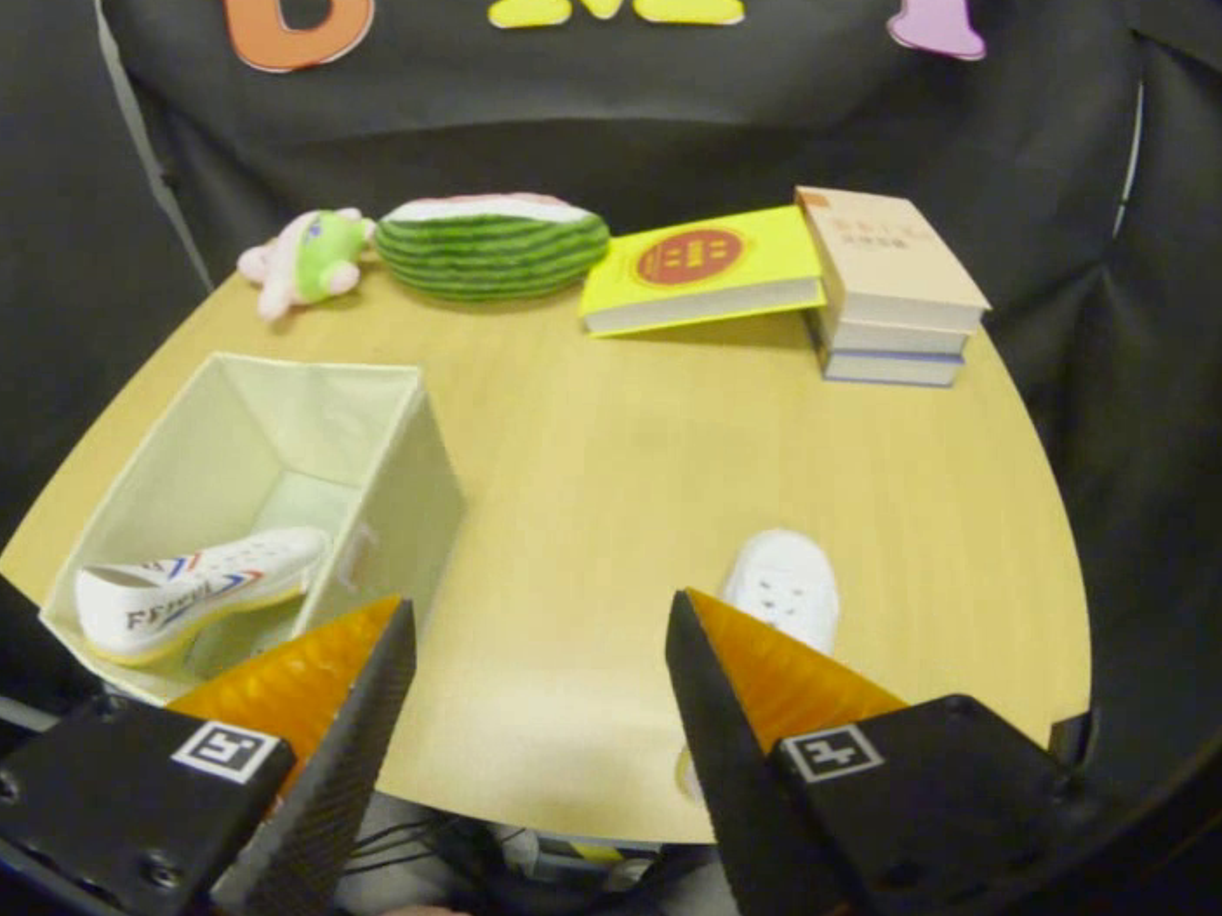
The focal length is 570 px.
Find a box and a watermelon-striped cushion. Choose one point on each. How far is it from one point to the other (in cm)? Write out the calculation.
Box: at (390, 447), depth ≈ 33.0 cm
Watermelon-striped cushion: at (491, 245), depth ≈ 62.7 cm
Difference in the image plane ≈ 23.6 cm
Depth difference = 62.7 - 33.0 = 29.7 cm
Straight-line distance = sqrt(difference in the image plane^2 + depth difference^2) = sqrt(23.6^2 + 29.7^2) = 37.9 cm
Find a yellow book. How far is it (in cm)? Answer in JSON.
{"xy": [699, 270], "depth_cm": 60.0}
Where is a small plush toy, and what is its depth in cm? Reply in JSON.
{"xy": [306, 259], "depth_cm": 69.6}
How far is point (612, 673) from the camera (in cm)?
35.9
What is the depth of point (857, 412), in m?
0.512
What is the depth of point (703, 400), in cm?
55.1
